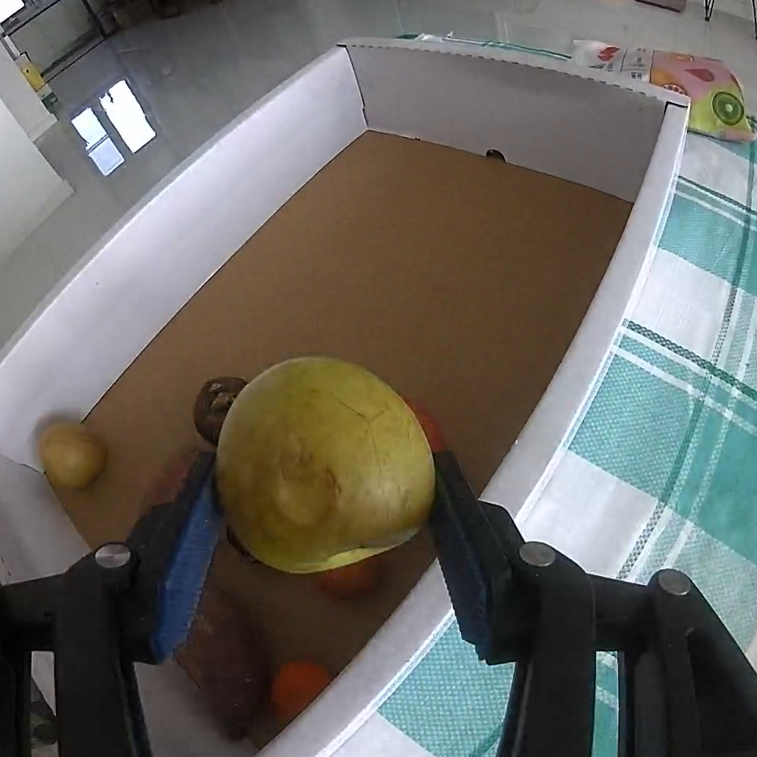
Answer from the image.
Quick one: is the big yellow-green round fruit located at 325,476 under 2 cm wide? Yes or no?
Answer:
no
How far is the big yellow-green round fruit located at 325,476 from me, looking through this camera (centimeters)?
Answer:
9
